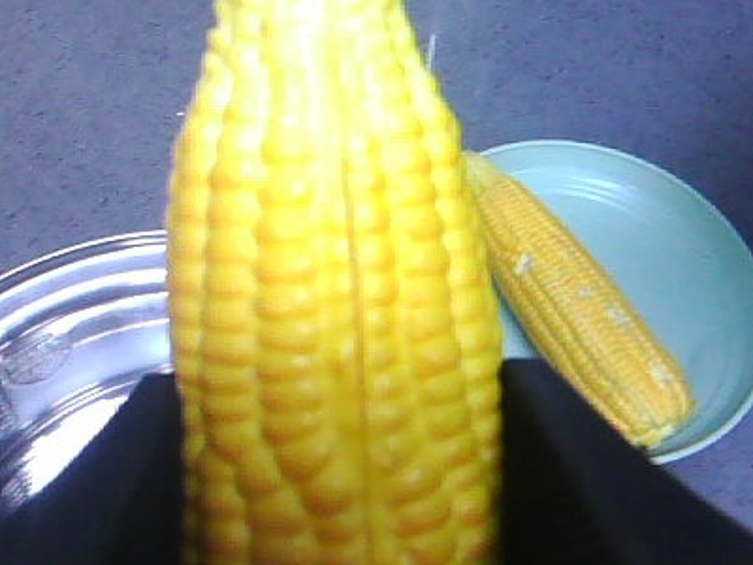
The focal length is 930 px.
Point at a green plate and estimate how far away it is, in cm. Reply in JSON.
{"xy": [667, 243], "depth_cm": 50.4}
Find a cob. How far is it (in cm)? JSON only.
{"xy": [336, 336], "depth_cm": 9.7}
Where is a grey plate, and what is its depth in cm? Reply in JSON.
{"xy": [2, 388], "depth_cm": 38.2}
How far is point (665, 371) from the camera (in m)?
0.42
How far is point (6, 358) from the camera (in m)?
0.38
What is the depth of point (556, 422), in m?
0.10
